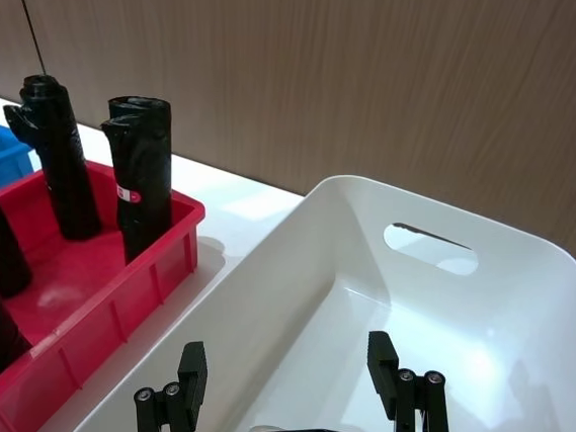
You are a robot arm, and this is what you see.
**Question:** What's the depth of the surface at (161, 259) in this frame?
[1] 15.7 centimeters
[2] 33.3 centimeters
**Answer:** 2

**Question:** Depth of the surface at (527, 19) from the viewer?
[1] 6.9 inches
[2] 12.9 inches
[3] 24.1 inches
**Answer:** 2

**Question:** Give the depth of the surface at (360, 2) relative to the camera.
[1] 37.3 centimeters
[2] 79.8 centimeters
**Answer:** 1

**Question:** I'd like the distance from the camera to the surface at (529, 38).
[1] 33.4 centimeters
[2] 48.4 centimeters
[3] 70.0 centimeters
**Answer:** 1

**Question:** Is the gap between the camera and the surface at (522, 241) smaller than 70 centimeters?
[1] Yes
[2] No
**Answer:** 1

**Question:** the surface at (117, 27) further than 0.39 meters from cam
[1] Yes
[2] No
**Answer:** 1

